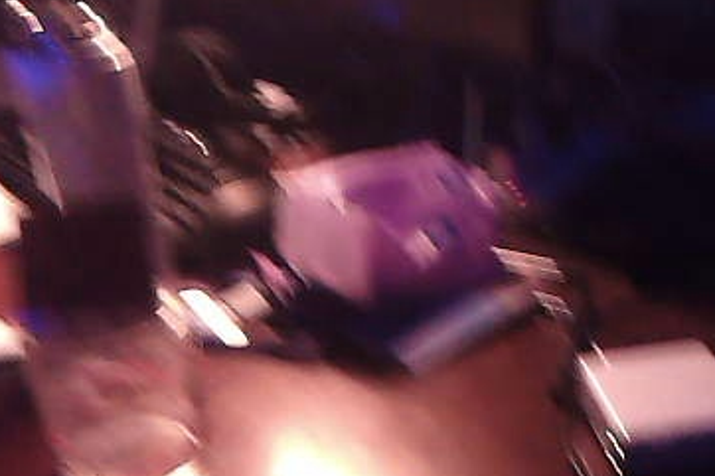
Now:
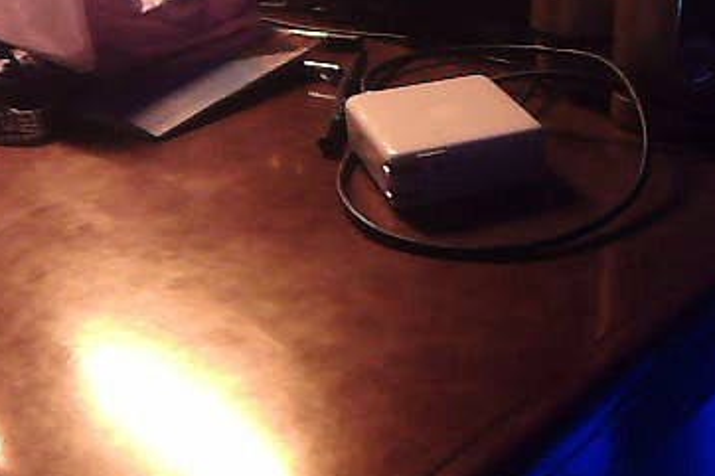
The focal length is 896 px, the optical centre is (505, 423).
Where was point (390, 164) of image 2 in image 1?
[622, 446]
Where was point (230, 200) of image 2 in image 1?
[473, 446]
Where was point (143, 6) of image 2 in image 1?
[416, 258]
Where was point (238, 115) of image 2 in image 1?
[478, 349]
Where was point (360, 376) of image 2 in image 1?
out of view
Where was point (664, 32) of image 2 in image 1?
out of view
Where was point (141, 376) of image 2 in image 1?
out of view
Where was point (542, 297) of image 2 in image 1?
out of view
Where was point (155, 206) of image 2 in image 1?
[410, 447]
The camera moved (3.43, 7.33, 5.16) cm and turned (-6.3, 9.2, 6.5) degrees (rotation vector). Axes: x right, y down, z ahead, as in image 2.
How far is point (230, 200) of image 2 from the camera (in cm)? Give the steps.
Match in image 1: (473, 446)
Lens distortion: small
Corrected for the turn = (473, 446) rotated by (6.3, -9.2, -6.5) degrees = (324, 359)
Disparity in y = 359 − 200 = 159 px
Pixels from centre = 359 − 423 = -64 px
Depth = (focal length × move down − pixels from centre × move ahead) ÷ disparity = (896 × 7.33 − (-64) × 5.16) ÷ 159 = (6567.68 − (-330.24)) ÷ 159 = 6897.92 ÷ 159 = 43.4 cm
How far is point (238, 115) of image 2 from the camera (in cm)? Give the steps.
Match in image 1: (478, 349)
Lens distortion: small
Corrected for the turn = (478, 349) rotated by (6.3, -9.2, -6.5) degrees = (316, 258)
Disparity in y = 258 − 115 = 143 px
Pixels from centre = 258 − 423 = -165 px
Depth = (focal length × move down − pixels from centre × move ahead) ÷ disparity = (896 × 7.33 − (-165) × 5.16) ÷ 143 = (6567.68 − (-851.4)) ÷ 143 = 7419.08 ÷ 143 = 51.9 cm
